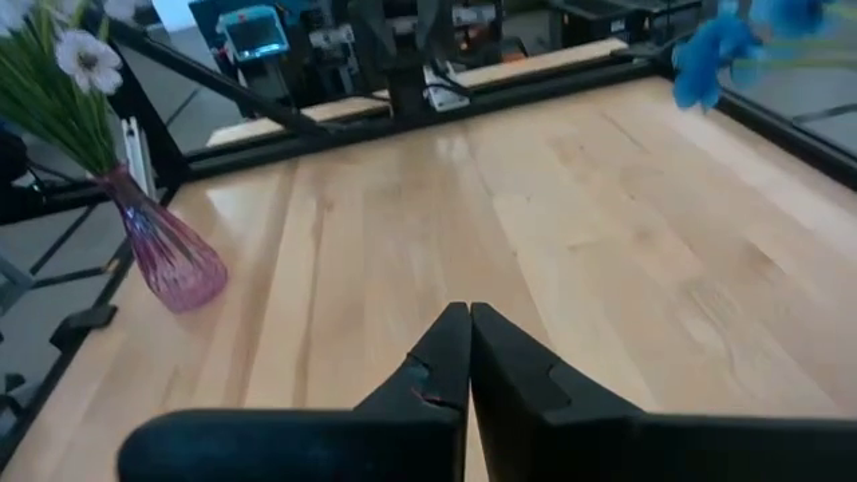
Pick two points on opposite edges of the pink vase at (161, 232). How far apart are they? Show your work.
Physical size ≈ 5.0 cm
Endpoints: (135, 259), (176, 218)
Apparent size = √((176 − 135)² + (259 − 218)²) = 58 px
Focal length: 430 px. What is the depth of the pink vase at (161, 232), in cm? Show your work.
Distance = focal length × physical size / apparent size = 430 × 5.0 / 58 = 37.1 cm
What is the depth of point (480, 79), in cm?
71.3
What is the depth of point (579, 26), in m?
2.036
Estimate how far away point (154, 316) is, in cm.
42.0
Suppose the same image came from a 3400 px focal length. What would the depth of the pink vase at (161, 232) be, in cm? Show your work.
Distance = focal length × physical size / apparent size = 3400 × 5.0 / 58 = 293.1 cm
